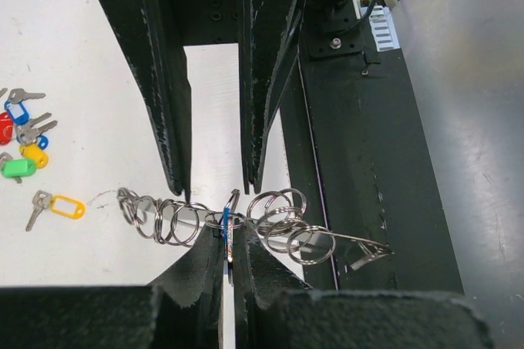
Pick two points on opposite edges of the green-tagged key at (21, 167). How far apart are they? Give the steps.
Physical size ~ 4.7 cm
Edges: (0, 169), (35, 166)
Size in the image = sqrt((35 - 0)**2 + (169 - 166)**2) = 35 px
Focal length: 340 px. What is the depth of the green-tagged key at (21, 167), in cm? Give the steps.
Depth = focal length * physical size / size in the image = 340 * 4.7 / 35 = 45.7 cm
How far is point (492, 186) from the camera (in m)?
0.378
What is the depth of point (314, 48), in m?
0.434
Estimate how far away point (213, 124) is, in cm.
42.8
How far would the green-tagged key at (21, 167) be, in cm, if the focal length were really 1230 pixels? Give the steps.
Depth = focal length * physical size / size in the image = 1230 * 4.7 / 35 = 165.2 cm
